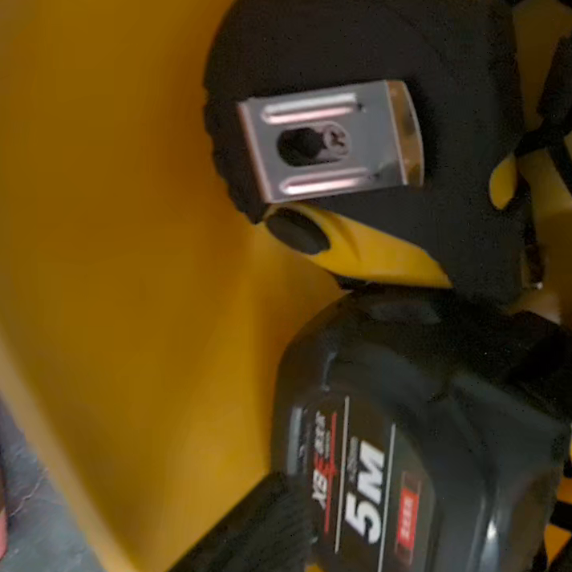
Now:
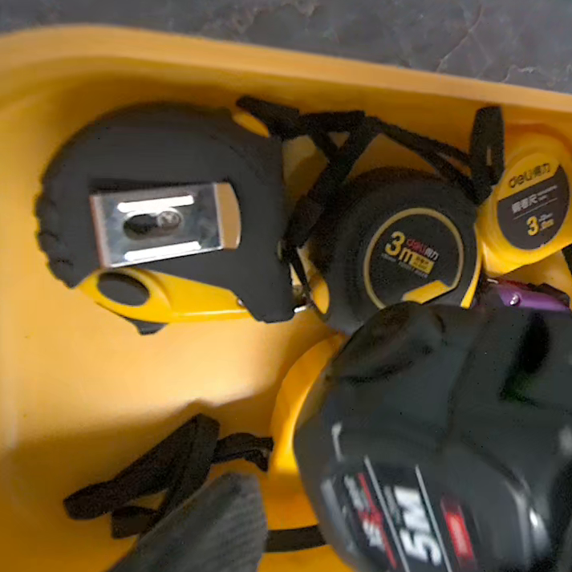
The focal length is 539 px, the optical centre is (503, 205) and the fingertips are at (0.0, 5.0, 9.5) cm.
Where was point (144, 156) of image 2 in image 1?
[296, 44]
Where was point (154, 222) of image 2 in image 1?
[321, 139]
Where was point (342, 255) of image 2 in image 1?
out of view
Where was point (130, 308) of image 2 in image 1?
[312, 257]
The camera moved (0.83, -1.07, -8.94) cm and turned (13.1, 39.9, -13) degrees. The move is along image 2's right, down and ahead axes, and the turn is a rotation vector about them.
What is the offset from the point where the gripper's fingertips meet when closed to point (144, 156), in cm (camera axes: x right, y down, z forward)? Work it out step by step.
Match in image 1: (296, 44)
Lens distortion: small
Without the rotation = (296, 44) rotated by (-13.1, -39.9, 13) degrees = (-313, -30)
Shift in x = -313 - 144 = -457 px
Pixels from centre = -313 - 503 = -816 px
Depth = (focal length * move right - pixels from centre * move ahead) / shift = (539 * 0.83 - (-816) * (-8.94)) / (-457) = (447.37 - 7295.04) / (-457) = -6847.67 / (-457) = 15.0 cm
Right of the camera = (x - centre x) * depth / focal length = (144 - 503) * 15.0 / 539 = -10.0 cm
Down from the camera = (y - centre y) * depth / focal length = (156 - 205) * 15.0 / 539 = -1.4 cm
Offset = (right, down, depth) - fingertips = (-10.0, -1.4, 15.0) - (0.0, 5.0, 9.5) = (-10.0, -6.4, 5.5) cm
Is that point where the fingertips would close? no
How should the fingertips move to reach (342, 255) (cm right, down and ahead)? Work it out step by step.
Match in image 1: out of view, so can't triangulate
Depth by eye ≈ 19.4 cm
Right of the camera = (x - centre x) * depth / focal length = (342 - 503) * 19.4 / 539 = -5.8 cm
Down from the camera = (y - centre y) * depth / focal length = (255 - 205) * 19.4 / 539 = 1.8 cm
Offset = (right, down, depth) - fingertips = (-5.8, 1.8, 19.4) - (0.0, 5.0, 9.5) = (-5.8, -3.2, 9.9) cm
Is that point where the fingertips would close? no
